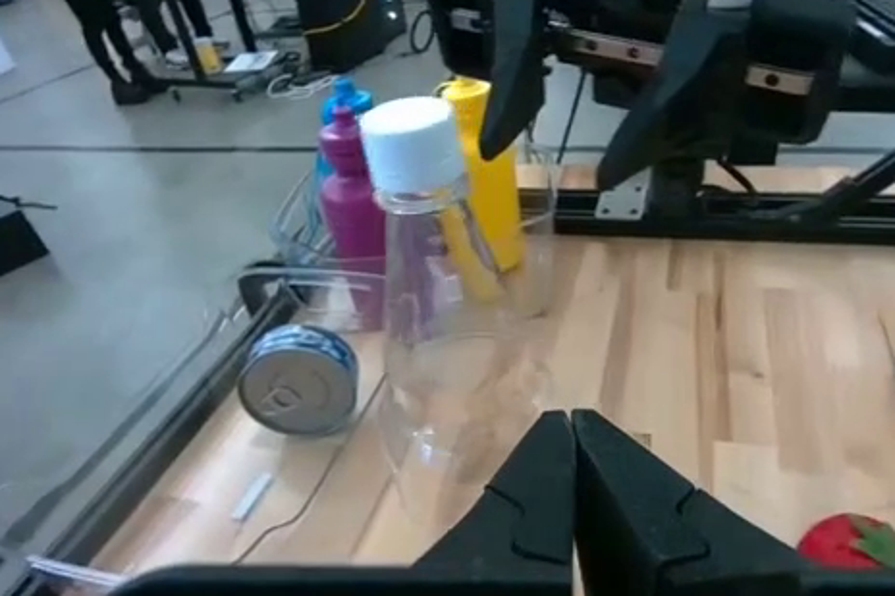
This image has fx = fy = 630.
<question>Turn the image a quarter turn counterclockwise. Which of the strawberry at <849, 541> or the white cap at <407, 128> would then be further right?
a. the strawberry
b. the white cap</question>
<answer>a</answer>
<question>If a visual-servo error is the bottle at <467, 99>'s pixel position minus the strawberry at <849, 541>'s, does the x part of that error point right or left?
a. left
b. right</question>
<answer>a</answer>
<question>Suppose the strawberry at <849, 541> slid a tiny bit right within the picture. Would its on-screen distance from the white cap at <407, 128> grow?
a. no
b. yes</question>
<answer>b</answer>
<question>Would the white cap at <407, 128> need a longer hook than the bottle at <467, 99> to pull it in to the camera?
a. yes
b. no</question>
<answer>b</answer>
